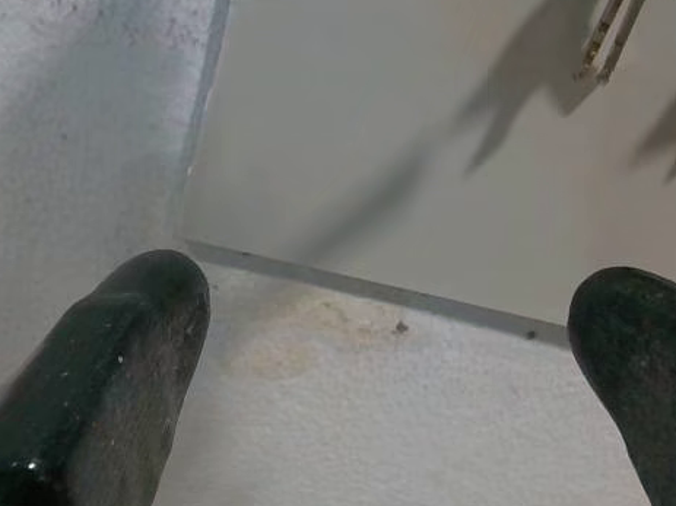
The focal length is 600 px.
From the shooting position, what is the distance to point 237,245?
21.9 cm

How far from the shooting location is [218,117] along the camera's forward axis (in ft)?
0.643

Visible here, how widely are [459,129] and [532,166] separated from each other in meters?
0.031

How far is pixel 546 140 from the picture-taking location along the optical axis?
203mm

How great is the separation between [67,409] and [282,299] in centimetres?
17.2

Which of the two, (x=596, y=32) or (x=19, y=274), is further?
(x=19, y=274)

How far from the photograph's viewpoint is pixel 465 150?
0.204 metres

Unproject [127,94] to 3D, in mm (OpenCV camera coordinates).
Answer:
(-69, -52, 194)

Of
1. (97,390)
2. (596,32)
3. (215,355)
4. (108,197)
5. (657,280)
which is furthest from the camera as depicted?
(215,355)

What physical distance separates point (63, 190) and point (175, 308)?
0.145 meters

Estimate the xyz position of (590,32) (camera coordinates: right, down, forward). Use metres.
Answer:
(0.081, -0.071, 0.185)

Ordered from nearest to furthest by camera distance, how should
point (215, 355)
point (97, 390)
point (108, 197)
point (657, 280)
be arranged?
point (97, 390), point (657, 280), point (108, 197), point (215, 355)

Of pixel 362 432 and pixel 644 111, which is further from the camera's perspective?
pixel 362 432

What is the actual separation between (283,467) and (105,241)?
0.132m

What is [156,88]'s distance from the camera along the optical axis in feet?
0.634

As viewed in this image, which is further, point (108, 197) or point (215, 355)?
point (215, 355)

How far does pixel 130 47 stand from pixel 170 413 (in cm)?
14.0

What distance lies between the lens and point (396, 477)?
28.1 cm

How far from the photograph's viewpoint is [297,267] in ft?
0.741

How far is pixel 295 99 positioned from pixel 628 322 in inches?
5.31

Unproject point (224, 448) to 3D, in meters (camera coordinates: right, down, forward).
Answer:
(-0.050, 0.087, 0.268)

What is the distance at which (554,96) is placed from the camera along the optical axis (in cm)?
19.5

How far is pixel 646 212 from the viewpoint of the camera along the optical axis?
217mm
